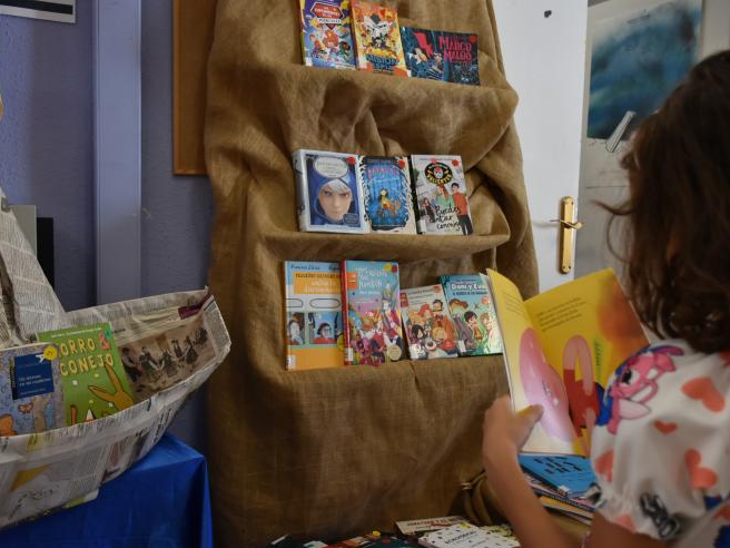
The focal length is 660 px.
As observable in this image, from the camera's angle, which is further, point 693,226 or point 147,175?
point 147,175

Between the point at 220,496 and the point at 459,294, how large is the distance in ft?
2.26

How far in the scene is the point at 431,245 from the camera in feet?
4.74

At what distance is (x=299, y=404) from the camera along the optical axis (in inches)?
50.6

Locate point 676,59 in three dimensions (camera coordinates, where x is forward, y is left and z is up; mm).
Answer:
(3079, -1420, 978)

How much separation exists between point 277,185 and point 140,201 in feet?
0.95

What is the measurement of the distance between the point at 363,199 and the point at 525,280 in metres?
0.48

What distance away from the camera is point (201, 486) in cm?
97

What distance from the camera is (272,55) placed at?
137 cm

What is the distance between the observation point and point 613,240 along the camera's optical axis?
2249 millimetres

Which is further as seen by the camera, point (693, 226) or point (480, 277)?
point (480, 277)

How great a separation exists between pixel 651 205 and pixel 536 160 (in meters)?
1.24

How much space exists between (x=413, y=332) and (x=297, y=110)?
1.77 ft

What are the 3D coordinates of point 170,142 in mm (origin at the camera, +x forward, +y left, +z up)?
(1417, 418, 284)

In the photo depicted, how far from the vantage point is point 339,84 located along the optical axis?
1.37 m

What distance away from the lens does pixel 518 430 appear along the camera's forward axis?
0.85 m

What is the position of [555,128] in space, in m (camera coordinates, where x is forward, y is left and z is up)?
(1.92, -0.55, 0.42)

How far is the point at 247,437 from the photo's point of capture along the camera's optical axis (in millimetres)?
1318

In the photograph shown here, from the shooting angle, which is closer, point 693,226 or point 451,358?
point 693,226

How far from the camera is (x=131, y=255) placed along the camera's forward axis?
4.45 ft

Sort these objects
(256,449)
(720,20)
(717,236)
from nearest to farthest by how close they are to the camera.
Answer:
(717,236), (256,449), (720,20)

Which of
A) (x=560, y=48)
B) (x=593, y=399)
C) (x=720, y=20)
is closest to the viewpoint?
(x=593, y=399)

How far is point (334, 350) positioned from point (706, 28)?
2.59 m
